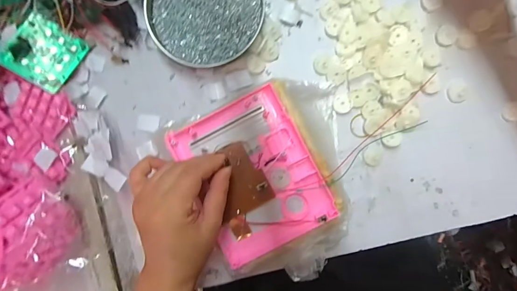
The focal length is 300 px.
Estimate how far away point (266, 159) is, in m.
0.328
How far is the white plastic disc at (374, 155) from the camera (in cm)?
36.5
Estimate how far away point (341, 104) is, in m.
0.357
